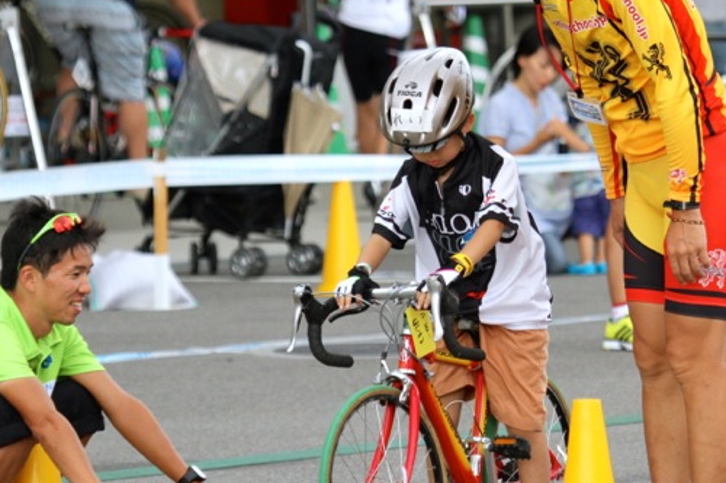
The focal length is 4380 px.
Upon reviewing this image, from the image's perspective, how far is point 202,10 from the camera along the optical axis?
47.9 meters

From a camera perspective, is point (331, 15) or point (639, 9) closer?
point (639, 9)

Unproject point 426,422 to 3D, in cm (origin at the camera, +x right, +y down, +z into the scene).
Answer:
(16, 45, 1094)

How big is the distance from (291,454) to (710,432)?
4.06 m

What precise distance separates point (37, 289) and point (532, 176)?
13296mm

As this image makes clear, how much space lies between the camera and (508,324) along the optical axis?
11520 millimetres

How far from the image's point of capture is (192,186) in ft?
78.6

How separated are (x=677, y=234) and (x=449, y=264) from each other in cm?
58

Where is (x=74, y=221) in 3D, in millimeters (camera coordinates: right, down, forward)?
(-747, -53, 11361)

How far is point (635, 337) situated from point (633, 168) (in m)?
0.45

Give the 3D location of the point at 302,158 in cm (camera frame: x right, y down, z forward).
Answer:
(-32, -45, 2358)

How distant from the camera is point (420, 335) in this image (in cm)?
1087

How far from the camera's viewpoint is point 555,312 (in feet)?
71.6

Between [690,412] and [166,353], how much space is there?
28.9ft

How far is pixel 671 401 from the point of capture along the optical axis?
11.4 m

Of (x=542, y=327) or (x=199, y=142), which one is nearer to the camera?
(x=542, y=327)

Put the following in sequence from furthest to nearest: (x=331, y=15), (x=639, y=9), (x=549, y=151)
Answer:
(x=331, y=15), (x=549, y=151), (x=639, y=9)

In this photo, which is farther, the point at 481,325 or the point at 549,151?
the point at 549,151

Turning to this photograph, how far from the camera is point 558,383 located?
56.9 ft

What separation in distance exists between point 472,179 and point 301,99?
43.5ft

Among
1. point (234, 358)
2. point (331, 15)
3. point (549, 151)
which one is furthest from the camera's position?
point (331, 15)

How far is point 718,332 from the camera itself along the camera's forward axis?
435 inches

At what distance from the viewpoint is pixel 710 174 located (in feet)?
36.0
